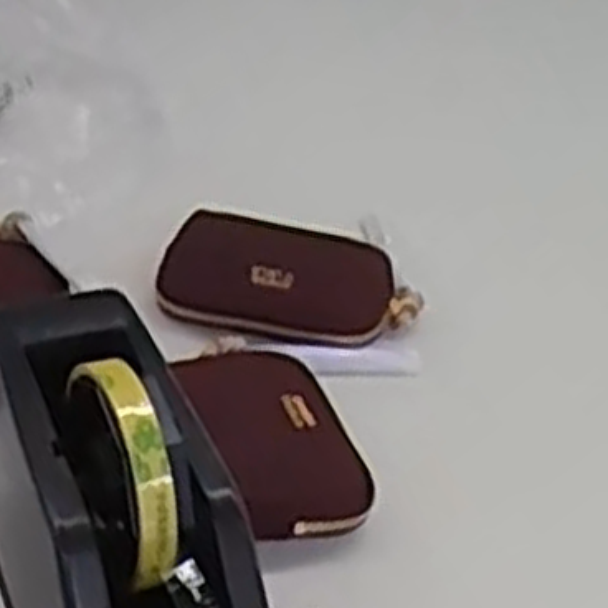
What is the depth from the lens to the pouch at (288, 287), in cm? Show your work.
Opposite edges: (160, 260), (419, 312)
Real span parallel to the image plane: about 13.5 cm
Span in the image = sqrt((419 - 160)^2 + (312 - 260)^2) = 264 px
Focal length: about 1250 px
Distance = focal length * real span / span in the image = 1250 * 13.5 / 264 = 63.9 cm
